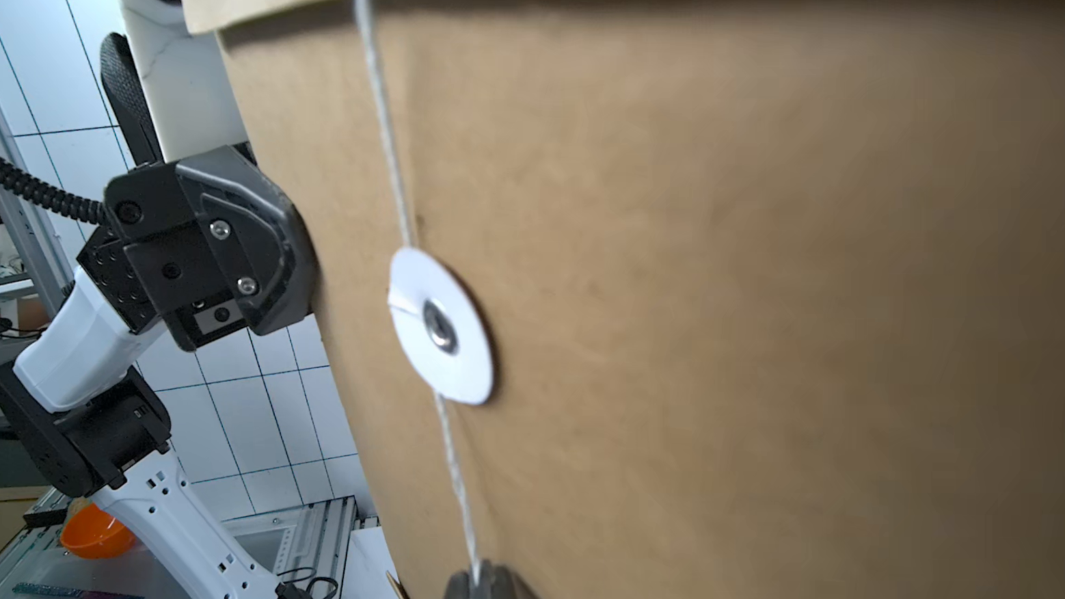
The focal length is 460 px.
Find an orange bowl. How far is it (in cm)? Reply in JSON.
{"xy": [96, 537], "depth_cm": 72.3}
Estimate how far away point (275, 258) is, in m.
0.16
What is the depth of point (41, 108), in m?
0.53
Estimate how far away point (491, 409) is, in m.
0.08
